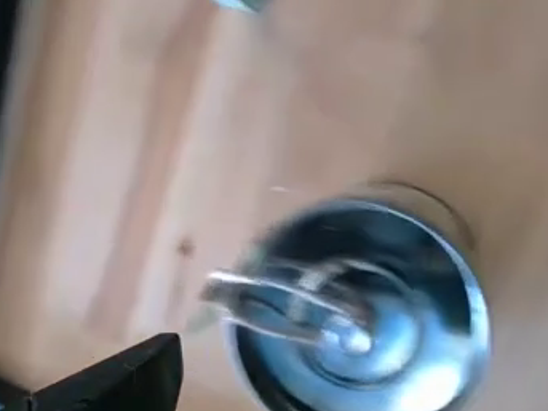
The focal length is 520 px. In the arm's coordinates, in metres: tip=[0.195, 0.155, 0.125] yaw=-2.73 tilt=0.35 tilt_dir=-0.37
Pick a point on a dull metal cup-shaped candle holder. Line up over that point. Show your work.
Dull metal cup-shaped candle holder: at (363, 320)
Spot straight below the gripper: (400, 329)
Error right in the image ≈ -0.010 m
Error up in the image ≈ 0.003 m
Image right, in the arm's axes = (cos(yaw), sin(yaw)) = (cos(-2.73), sin(-2.73)) = (-0.916, -0.400)
Image up, in the arm's axes = (-sin(yaw), cos(yaw)) = (0.400, -0.916)
Move = error right × image right + error up × image up = -0.010 × (-0.916, -0.400) + 0.003 × (0.400, -0.916) = (0.010, 0.001) m
Goal = tip + move = (0.195, 0.155) + (0.010, 0.001) = (0.205, 0.156) m
Distance to move = √(0.010² + 0.001²) = 0.010 m
Lined up before moving (within 0.02 m)? 0.010 < 0.02, so yes
